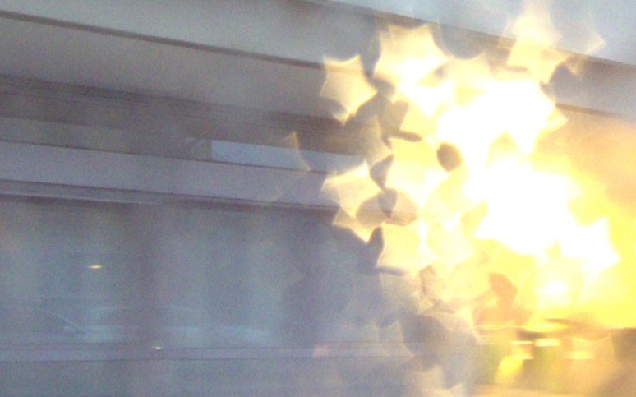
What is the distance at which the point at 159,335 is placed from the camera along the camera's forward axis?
7.09 meters

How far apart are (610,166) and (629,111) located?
3.20 metres

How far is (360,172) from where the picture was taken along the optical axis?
26.2 feet

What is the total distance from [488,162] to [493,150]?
0.74m

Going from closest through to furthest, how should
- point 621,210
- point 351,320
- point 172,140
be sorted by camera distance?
point 172,140
point 351,320
point 621,210

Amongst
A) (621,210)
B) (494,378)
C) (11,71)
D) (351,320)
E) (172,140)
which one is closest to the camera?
(11,71)

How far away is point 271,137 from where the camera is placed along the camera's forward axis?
325 inches

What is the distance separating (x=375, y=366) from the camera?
27.4 ft

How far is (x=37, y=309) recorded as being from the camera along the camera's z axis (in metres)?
7.11

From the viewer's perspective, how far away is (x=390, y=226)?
861 centimetres

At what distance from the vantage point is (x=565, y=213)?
13.1 m

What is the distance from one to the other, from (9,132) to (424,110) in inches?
145

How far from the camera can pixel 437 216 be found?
27.7 ft

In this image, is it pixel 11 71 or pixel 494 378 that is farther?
pixel 494 378

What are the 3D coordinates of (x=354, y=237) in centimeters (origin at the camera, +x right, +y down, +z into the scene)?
(39, 40, 853)

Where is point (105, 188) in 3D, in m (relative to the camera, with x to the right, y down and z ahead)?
(-1.75, -0.07, 6.97)

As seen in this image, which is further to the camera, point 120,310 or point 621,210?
point 621,210

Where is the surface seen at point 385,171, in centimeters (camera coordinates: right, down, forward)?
(70, -26, 822)

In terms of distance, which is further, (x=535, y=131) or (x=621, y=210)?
(x=621, y=210)

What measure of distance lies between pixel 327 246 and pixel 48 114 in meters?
2.85

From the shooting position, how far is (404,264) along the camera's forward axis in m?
8.72

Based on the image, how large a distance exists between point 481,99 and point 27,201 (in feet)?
13.3

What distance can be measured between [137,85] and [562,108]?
3.88 metres
